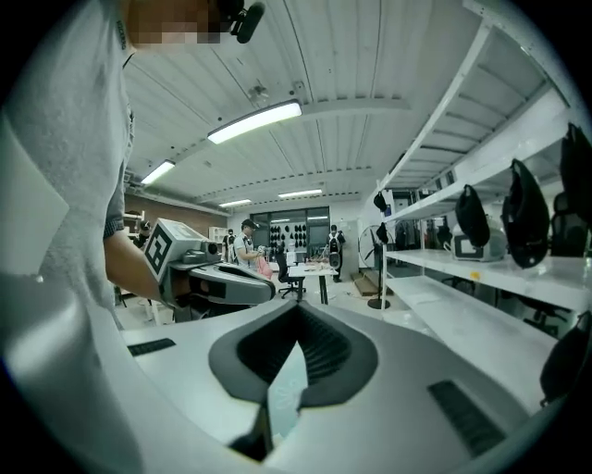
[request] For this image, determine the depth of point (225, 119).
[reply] approximately 142 centimetres
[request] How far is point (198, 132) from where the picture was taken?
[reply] approximately 151 centimetres
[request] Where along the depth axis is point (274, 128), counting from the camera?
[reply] approximately 171 centimetres
